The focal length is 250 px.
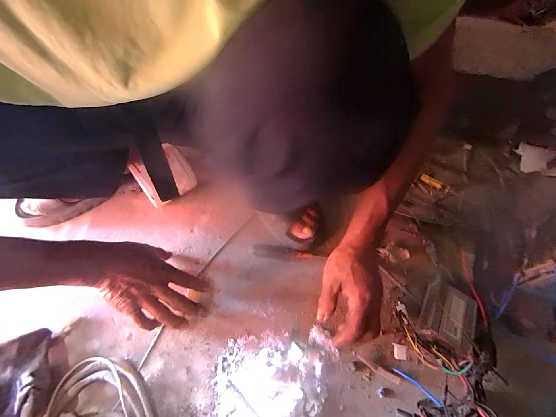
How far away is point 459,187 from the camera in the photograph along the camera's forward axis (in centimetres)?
58.8

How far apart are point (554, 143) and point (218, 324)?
35.09 inches

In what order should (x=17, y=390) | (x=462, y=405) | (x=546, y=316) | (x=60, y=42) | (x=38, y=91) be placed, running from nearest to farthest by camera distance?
(x=60, y=42) < (x=38, y=91) < (x=462, y=405) < (x=17, y=390) < (x=546, y=316)

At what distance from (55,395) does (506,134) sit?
1079 millimetres

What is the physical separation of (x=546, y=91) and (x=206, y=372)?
0.965m

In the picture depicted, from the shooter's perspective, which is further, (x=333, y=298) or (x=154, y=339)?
(x=154, y=339)

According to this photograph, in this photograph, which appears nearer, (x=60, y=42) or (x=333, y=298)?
(x=60, y=42)

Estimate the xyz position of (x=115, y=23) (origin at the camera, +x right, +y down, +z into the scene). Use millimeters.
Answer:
(-102, -116, 156)

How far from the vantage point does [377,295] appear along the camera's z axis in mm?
340

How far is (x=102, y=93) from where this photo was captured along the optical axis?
7.36 inches

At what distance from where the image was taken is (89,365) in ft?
1.218

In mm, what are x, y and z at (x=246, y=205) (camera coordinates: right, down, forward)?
(-67, -7, 533)

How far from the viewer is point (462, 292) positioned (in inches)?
16.50

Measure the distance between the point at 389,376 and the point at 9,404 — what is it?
0.514 metres

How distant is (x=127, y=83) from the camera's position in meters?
0.176

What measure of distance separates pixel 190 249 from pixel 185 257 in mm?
19

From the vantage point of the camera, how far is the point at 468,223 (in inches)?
21.30

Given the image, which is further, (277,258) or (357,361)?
(277,258)

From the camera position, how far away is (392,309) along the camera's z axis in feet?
1.435

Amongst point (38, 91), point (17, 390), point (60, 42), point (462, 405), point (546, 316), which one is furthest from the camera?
point (546, 316)

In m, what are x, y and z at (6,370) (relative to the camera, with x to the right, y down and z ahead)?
(-0.367, 0.219, 0.339)

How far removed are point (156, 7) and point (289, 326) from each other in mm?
422

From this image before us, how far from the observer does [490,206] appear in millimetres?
560
